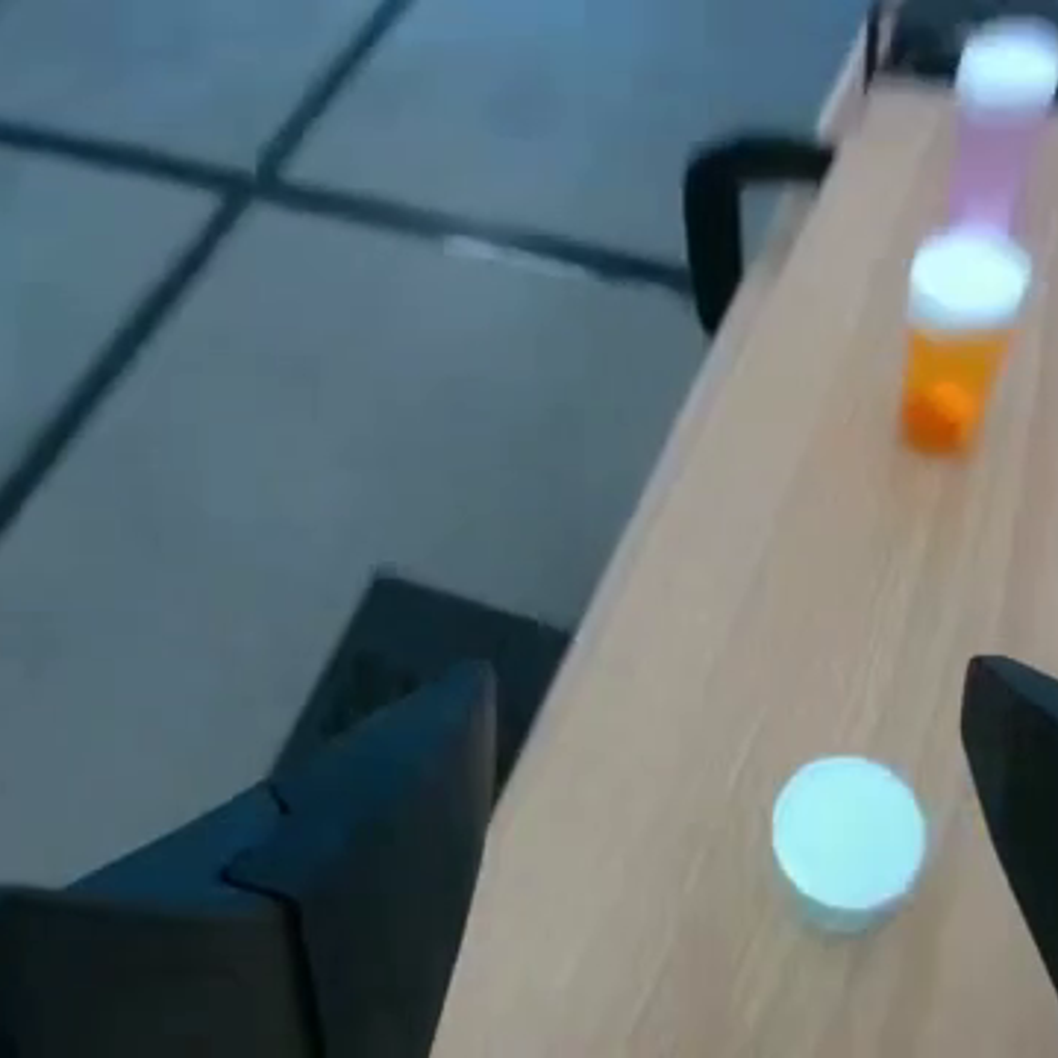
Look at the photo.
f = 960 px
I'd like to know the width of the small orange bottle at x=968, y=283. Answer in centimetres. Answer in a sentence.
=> In reality, the small orange bottle at x=968, y=283 is 2.4 cm wide.
